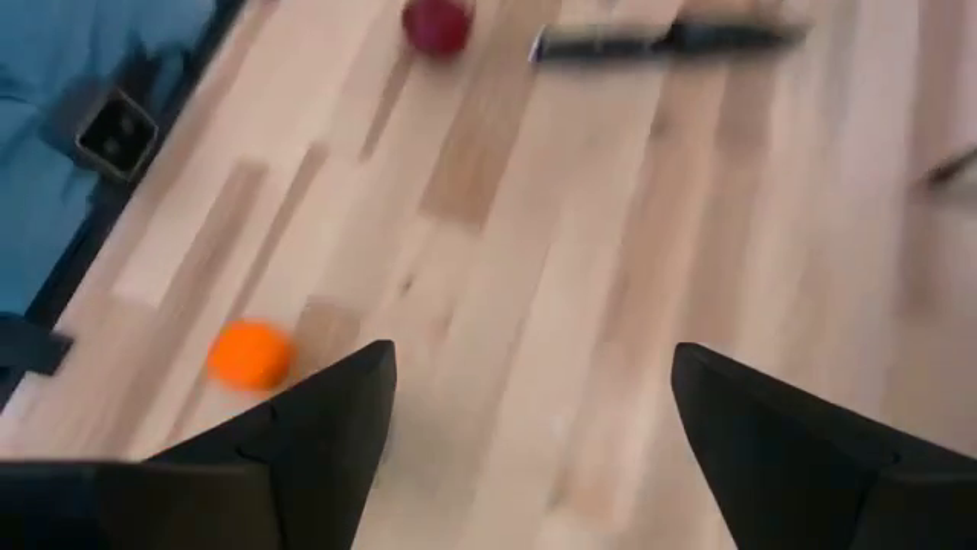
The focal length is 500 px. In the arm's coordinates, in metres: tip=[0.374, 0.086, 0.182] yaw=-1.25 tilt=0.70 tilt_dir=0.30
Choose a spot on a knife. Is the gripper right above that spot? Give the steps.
Knife: at (663, 37)
Spot straight below the gripper: (499, 417)
Offset right in the image ~ 0.118 m
Offset up in the image ~ 0.263 m
Image right, in the arm's axes = (cos(yaw), sin(yaw)) = (cos(-1.25), sin(-1.25)) = (0.315, -0.949)
Image up, in the arm's axes = (-sin(yaw), cos(yaw)) = (0.949, 0.315)
Move = offset right * image right + offset up * image up = 0.118 * (0.315, -0.949) + 0.263 * (0.949, 0.315) = (0.287, -0.029) m
New position = tip + move = (0.374, 0.086) + (0.287, -0.029) = (0.661, 0.057) m
Distance to move = sqrt(0.287**2 + (-0.029)**2) = 0.288 m
Lined up (within 0.02 m)? 0.288 >= 0.02, so no
